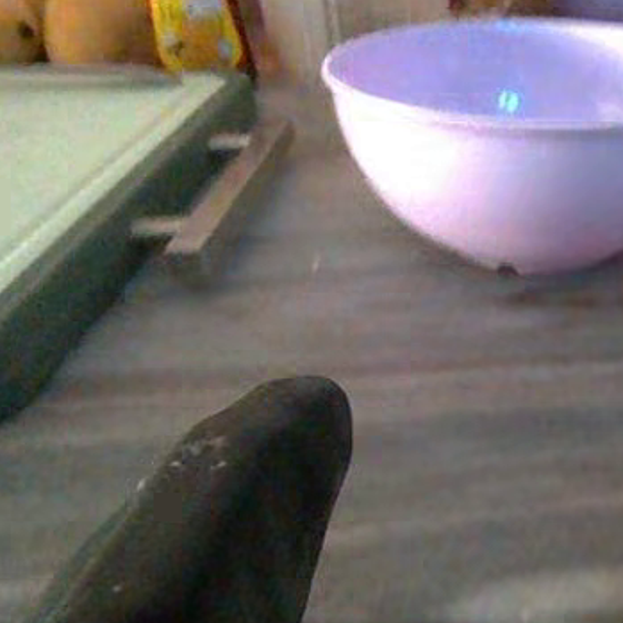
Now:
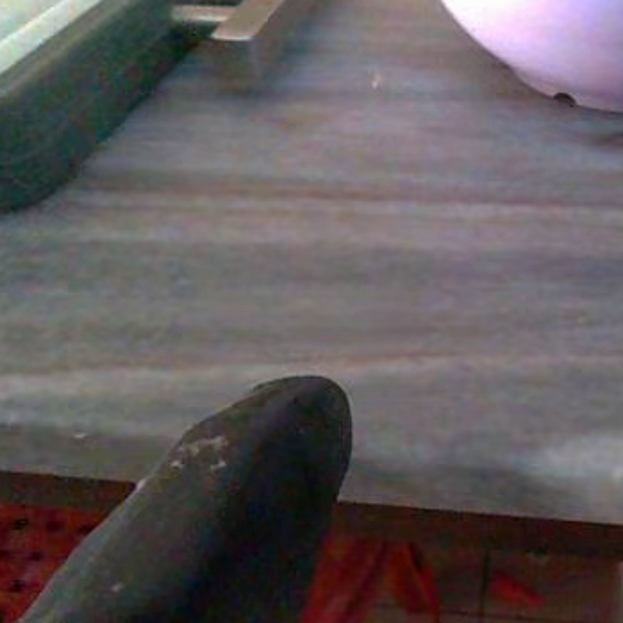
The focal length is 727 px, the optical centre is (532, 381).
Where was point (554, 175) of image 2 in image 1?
[471, 339]
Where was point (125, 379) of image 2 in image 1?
hidden
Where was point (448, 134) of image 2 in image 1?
[378, 310]
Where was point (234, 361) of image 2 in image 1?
hidden
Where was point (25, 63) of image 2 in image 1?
[4, 295]
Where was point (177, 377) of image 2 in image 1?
hidden
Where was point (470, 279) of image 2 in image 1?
[397, 447]
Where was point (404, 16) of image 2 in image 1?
[339, 199]
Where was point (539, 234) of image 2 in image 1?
[459, 398]
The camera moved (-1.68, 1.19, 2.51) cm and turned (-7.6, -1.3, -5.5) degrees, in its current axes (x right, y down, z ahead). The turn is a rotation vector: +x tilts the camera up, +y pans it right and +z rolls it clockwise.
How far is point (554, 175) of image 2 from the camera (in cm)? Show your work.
Match in image 1: (471, 339)
Lens distortion: small
With the camera's turn undone = (471, 339) rotated by (7.6, 1.3, 5.5) degrees = (496, 236)
Shift in y = 236 - 175 = 61 px
Pixels from centre = 236 - 381 = -145 px
Depth = (focal length · move down - pixels from centre · move ahead) / shift = (727 · 1.19 - (-145) · 2.51) / 61 = (865.13 - (-363.95)) / 61 = 1229.08 / 61 = 20.1 cm
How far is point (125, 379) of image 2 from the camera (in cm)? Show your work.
Match in image 1: hidden, so can't triangulate
Depth by eye ≈ 13.6 cm
